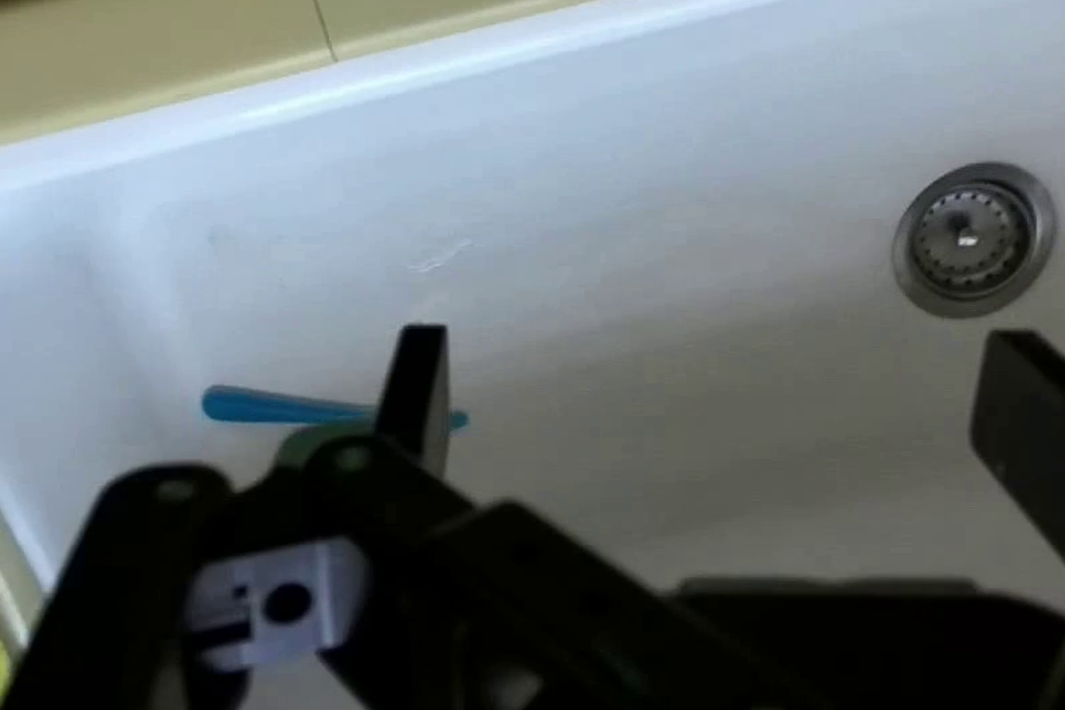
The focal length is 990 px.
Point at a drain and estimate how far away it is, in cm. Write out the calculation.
Location: (977, 226)
Edges: (912, 301), (1035, 179)
Apparent size = sqrt((1035 - 912)^2 + (301 - 179)^2) = 173 px
True size: about 11.1 cm
Depth = focal length * true size / apparent size = 990 * 11.1 / 173 = 63.5 cm
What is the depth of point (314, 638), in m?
0.116
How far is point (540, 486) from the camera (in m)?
0.701
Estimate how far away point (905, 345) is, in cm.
68.7
